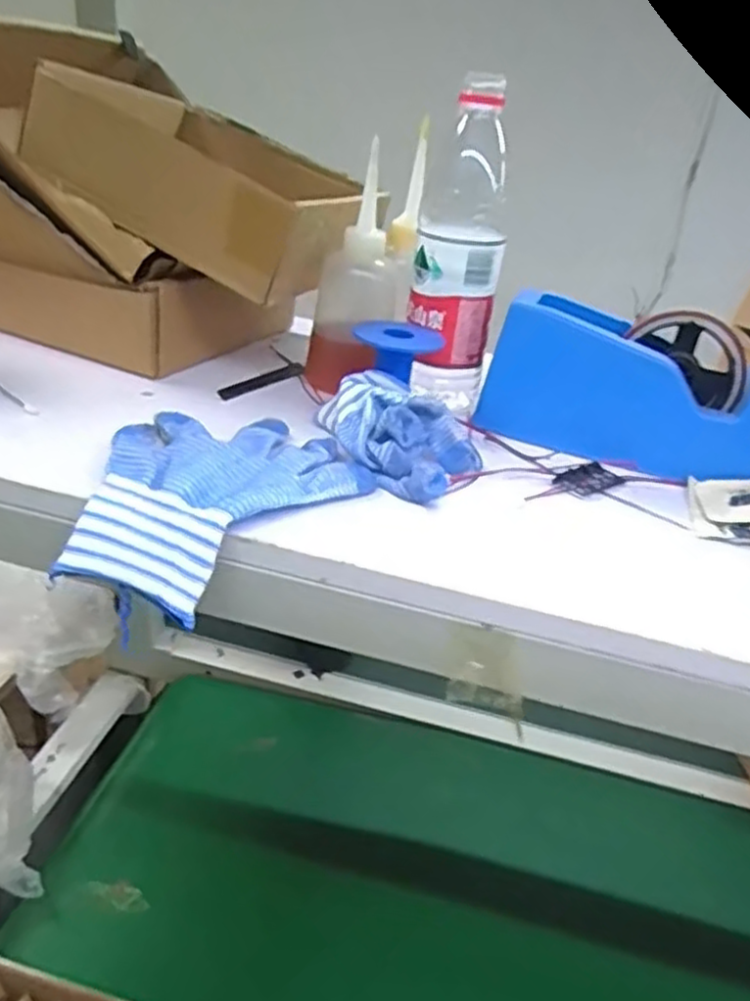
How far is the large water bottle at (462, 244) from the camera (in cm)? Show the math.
Edge pixels: (492, 73), (449, 408)
Physical size ≈ 23.9 cm
Apparent size = √((492 - 449)² + (408 - 73)²) = 338 px
Focal length ≈ 740 px
Distance = focal length × physical size / apparent size = 740 × 23.9 / 338 = 52.3 cm
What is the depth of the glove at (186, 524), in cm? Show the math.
Edge pixels: (120, 624), (343, 454)
Physical size ≈ 15.7 cm
Apparent size = √((343 - 120)² + (624 - 454)²) = 280 px
Distance = focal length × physical size / apparent size = 740 × 15.7 / 280 = 41.5 cm
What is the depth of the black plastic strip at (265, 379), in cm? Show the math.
Edge pixels: (217, 395), (302, 366)
Physical size ≈ 6.8 cm
Apparent size = √((302 - 217)² + (395 - 366)²) = 90 px
Distance = focal length × physical size / apparent size = 740 × 6.8 / 90 = 55.9 cm
